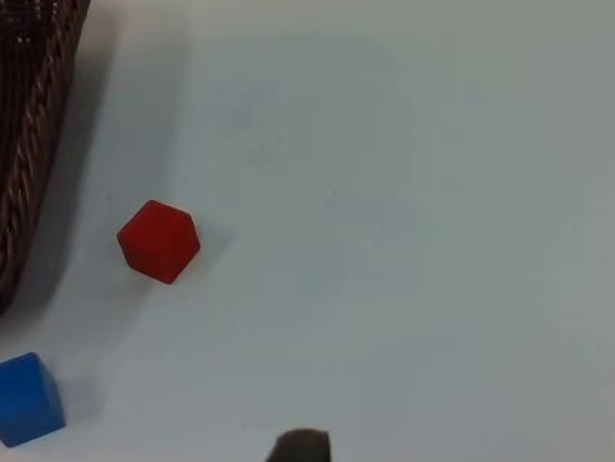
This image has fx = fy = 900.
1. open gripper how much for the small red cube seen at (160,242)?
Something like 4.0 cm.
2. Range to the small red cube seen at (160,242)?
Its depth is about 47.9 cm.
3. Please report the distance between the lens and the small blue cube seen at (21,397).
I'd estimate 41.6 cm.
